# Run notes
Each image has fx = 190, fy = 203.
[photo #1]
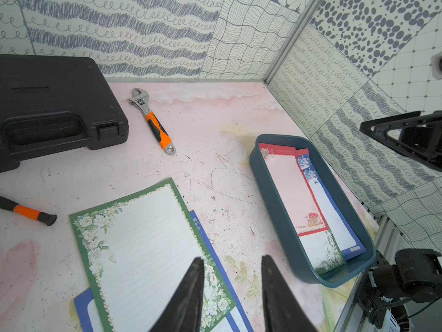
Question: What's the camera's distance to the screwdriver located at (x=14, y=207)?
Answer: 0.278 metres.

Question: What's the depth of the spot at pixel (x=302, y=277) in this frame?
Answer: Somewhere near 0.372 metres.

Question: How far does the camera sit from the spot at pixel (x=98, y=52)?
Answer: Its depth is about 0.449 metres.

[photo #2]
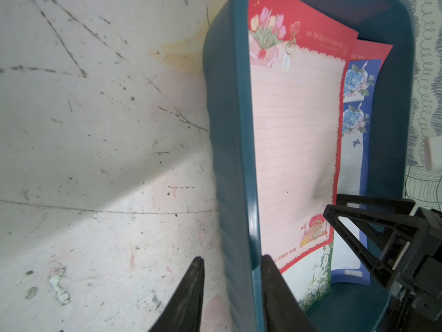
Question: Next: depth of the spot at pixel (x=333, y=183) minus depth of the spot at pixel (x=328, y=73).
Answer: By about 0.041 metres.

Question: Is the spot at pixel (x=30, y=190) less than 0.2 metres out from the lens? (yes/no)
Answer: Yes

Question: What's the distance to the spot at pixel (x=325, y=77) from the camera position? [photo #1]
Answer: The depth is 0.708 metres.

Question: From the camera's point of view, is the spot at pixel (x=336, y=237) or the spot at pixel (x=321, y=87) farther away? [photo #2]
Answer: The spot at pixel (x=336, y=237), I'd say.

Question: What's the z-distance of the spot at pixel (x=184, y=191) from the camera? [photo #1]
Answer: Its depth is about 0.403 metres.

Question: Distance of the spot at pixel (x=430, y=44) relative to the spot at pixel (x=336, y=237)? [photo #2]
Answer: ~0.386 metres

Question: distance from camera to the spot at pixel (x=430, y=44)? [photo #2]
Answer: Roughly 0.317 metres.

